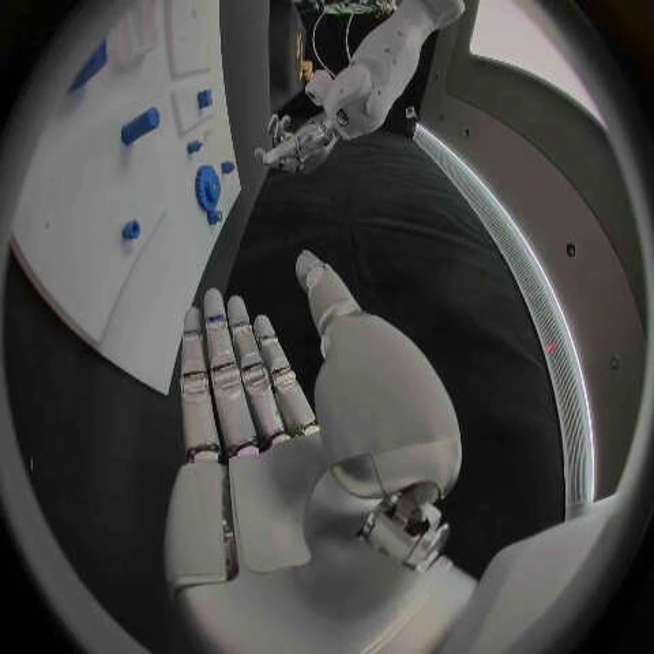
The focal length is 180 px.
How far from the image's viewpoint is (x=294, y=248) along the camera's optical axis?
83.1 cm

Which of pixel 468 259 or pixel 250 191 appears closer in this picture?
pixel 250 191

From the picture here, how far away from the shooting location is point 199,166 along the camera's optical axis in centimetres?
20.2

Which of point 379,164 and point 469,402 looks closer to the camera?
point 469,402

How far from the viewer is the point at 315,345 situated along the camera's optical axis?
0.647 metres

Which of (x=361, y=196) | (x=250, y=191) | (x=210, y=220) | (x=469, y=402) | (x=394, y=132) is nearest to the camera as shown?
(x=210, y=220)

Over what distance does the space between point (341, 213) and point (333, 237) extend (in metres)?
0.188

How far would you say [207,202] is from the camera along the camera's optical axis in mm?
231

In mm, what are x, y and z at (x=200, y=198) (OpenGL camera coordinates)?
(-183, 155, -214)

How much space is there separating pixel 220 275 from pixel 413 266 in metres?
0.828

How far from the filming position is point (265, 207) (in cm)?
97.0

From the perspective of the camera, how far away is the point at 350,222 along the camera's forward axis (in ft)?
3.011

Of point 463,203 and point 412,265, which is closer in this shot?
point 412,265

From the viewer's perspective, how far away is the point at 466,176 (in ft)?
3.734

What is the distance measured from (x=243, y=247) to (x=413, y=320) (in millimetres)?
843

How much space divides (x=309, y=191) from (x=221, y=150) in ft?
2.959

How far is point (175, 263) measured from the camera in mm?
188

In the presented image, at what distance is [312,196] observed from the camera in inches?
39.87

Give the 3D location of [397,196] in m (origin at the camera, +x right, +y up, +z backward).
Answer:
(0.510, 0.703, -1.060)

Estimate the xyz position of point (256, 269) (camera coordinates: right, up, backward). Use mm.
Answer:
(-296, 209, -784)

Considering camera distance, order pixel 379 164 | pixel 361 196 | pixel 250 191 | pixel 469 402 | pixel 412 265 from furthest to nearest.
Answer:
pixel 379 164
pixel 361 196
pixel 412 265
pixel 469 402
pixel 250 191

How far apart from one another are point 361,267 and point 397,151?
151.4 cm

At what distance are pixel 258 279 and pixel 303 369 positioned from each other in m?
0.384
